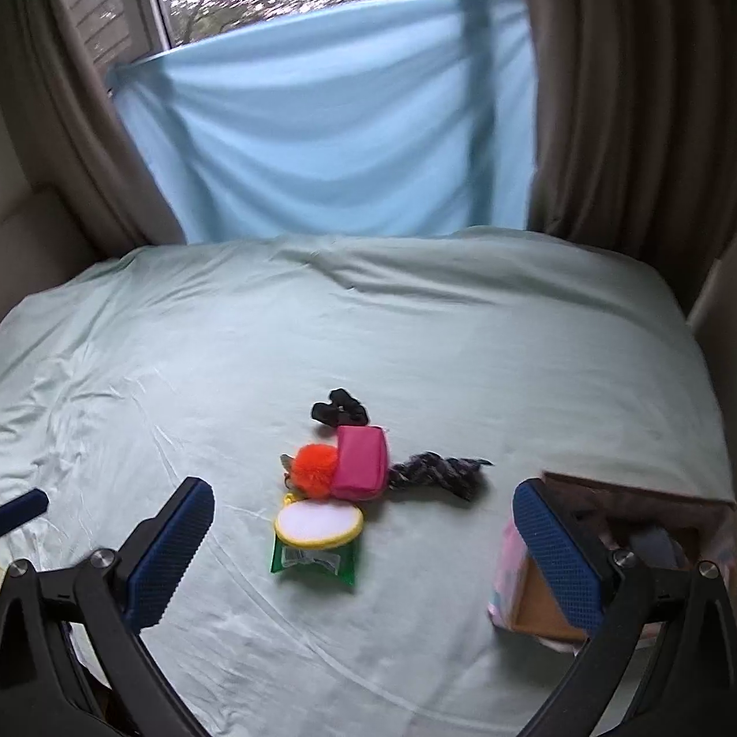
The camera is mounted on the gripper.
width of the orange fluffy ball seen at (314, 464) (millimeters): 55
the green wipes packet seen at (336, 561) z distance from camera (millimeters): 386
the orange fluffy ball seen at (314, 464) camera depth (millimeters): 436
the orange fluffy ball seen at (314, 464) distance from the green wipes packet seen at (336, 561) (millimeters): 124
